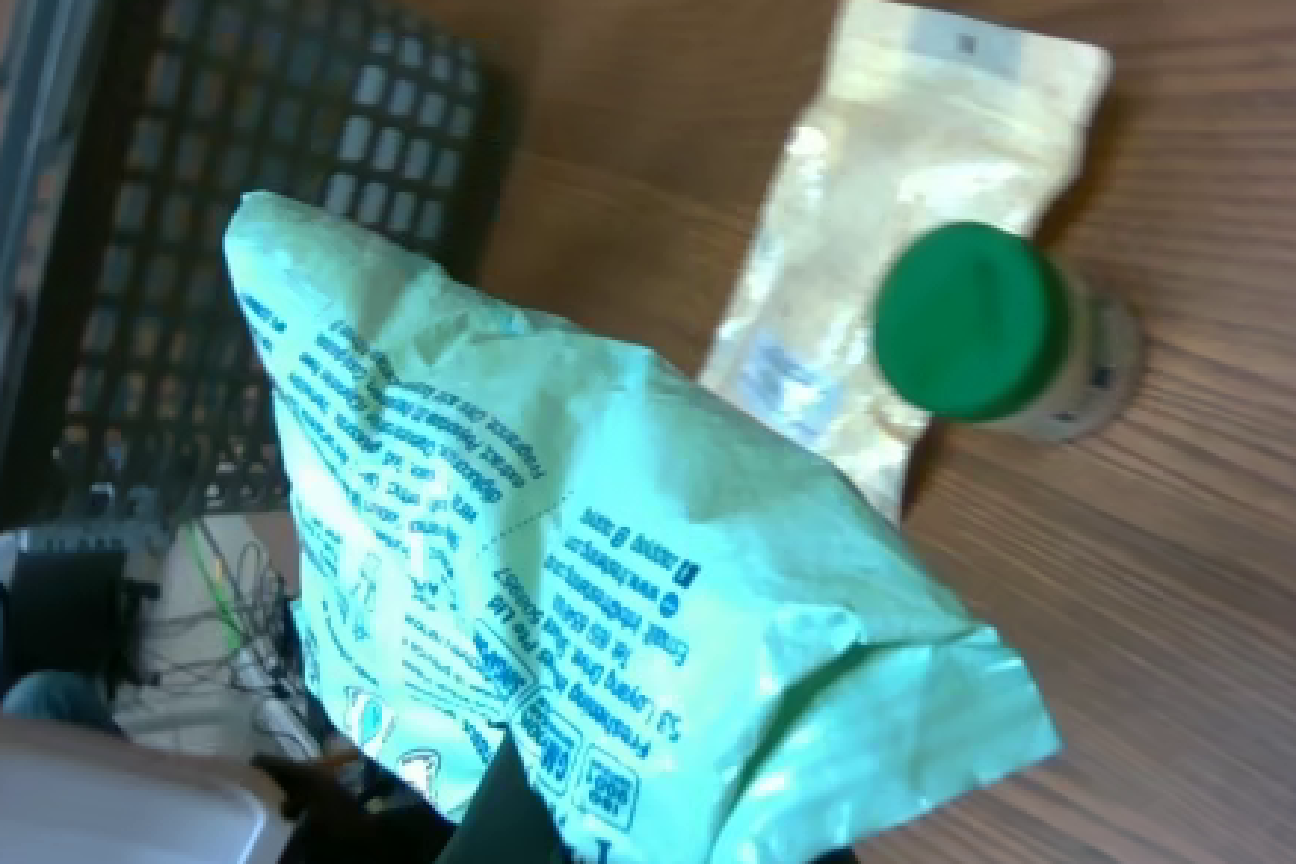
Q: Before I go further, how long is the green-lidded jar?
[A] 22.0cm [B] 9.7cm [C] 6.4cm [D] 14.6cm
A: B
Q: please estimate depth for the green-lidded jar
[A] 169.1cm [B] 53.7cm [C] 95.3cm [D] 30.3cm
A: D
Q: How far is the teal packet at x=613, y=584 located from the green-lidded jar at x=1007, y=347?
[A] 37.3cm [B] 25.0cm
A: B
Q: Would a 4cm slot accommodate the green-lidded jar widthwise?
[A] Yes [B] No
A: B
